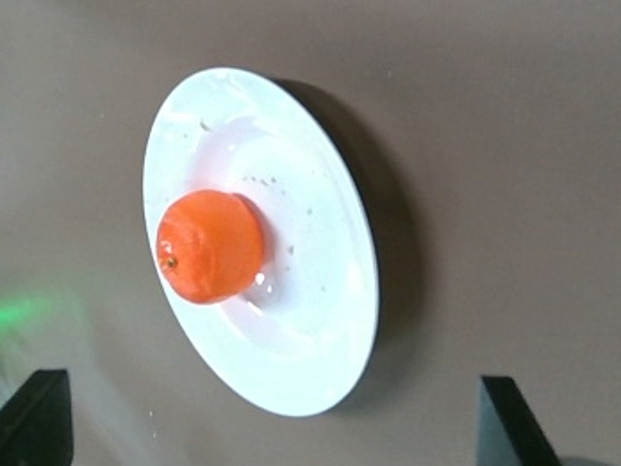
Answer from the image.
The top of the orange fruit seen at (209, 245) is 6.2 centimeters above the work surface.
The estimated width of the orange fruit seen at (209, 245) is 7.0 centimeters.
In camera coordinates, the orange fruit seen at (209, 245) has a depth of 43.6 centimeters.
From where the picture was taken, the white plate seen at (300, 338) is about 45.5 centimeters away.
